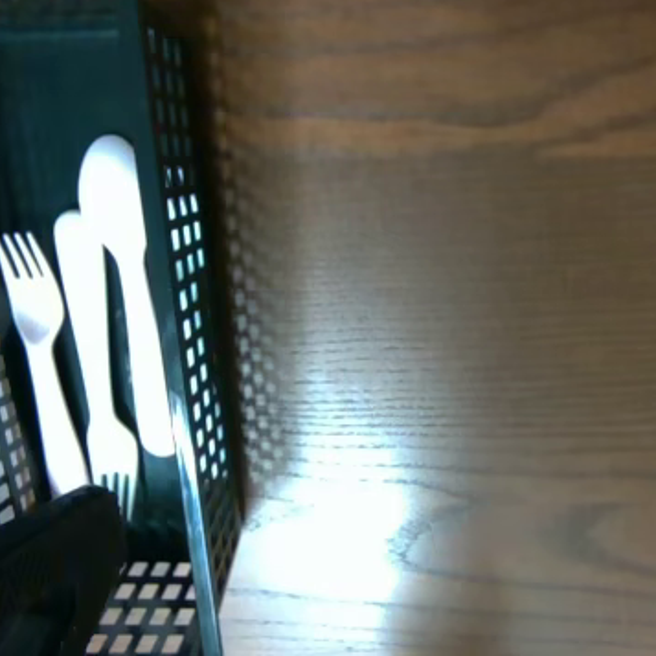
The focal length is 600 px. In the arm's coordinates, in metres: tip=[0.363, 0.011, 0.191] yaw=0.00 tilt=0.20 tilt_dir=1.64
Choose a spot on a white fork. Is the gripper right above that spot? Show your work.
White fork: pixel (32, 289)
Going straight down, the gripper lands at: (405, 298)
Offset right in the image ≈ -0.180 m
Offset up in the image ≈ 0.004 m
Image right, in the arm's axes = (cos(yaw), sin(yaw)) = (cos(0.00), sin(0.00)) = (1.000, 0.000)
Image up, in the arm's axes = (-sin(yaw), cos(yaw)) = (0.000, 1.000)
Move = offset right × image right + offset up × image up = -0.180 × (1.000, 0.000) + 0.004 × (0.000, 1.000) = (-0.180, 0.004) m
Goal = tip + move = (0.363, 0.011) + (-0.180, 0.004) = (0.183, 0.015) m
Distance to move = √((-0.180)² + 0.004²) = 0.180 m
Lined up (within 0.02 m)? 0.180 ≥ 0.02, so no
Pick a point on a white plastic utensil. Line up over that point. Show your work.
White plastic utensil: pixel (111, 190)
Going straight down, the gripper lands at: (405, 298)
Offset right in the image ≈ -0.135 m
Offset up in the image ≈ 0.051 m
Image right, in the arm's axes = (cos(yaw), sin(yaw)) = (cos(0.00), sin(0.00)) = (1.000, 0.000)
Image up, in the arm's axes = (-sin(yaw), cos(yaw)) = (0.000, 1.000)
Move = offset right × image right + offset up × image up = -0.135 × (1.000, 0.000) + 0.051 × (0.000, 1.000) = (-0.135, 0.051) m
Goal = tip + move = (0.363, 0.011) + (-0.135, 0.051) = (0.228, 0.062) m
Distance to move = √((-0.135)² + 0.051²) = 0.144 m
Already lined up (within 0.02 m)? 0.144 ≥ 0.02, so no
